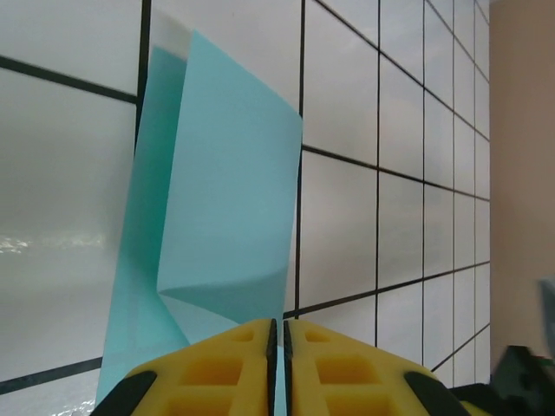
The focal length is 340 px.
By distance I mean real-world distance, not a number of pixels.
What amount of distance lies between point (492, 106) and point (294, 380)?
0.690 m

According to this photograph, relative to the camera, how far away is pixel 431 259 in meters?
0.367

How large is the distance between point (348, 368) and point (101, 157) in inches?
4.33

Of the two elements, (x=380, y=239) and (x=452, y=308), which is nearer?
(x=380, y=239)

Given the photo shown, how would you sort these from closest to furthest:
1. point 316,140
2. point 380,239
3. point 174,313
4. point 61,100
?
point 61,100 < point 174,313 < point 316,140 < point 380,239

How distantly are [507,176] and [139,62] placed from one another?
653mm

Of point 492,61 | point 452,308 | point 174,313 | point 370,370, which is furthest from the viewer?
point 492,61

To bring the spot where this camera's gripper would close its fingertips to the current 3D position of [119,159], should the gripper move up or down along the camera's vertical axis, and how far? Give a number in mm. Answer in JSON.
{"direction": "up", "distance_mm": 53}

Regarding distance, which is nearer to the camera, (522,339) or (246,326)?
(246,326)

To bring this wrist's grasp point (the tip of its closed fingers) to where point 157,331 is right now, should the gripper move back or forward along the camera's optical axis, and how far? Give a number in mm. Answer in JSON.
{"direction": "forward", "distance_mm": 47}

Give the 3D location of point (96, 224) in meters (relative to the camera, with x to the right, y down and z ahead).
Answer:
(-0.065, 0.005, 0.125)

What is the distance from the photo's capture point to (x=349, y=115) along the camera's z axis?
0.250m

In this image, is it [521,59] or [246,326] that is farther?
[521,59]

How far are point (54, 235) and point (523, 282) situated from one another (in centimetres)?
68.9

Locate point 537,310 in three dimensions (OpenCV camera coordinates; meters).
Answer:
(0.434, 0.167, 0.564)

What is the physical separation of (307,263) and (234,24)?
13.9cm

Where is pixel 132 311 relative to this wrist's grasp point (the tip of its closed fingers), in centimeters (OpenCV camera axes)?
(-5.8, 0.6, 4.0)

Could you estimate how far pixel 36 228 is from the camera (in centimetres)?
11.1

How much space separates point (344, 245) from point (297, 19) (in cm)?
15.1

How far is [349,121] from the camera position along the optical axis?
251 mm

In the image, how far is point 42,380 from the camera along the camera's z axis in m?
0.112

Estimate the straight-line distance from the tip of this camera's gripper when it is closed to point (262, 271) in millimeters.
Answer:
93

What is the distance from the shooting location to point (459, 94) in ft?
1.474

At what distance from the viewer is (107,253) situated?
127 millimetres

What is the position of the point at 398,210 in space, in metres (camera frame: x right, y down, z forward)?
(0.111, 0.000, 0.309)

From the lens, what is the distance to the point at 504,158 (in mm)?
600

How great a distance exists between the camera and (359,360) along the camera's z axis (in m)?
0.070
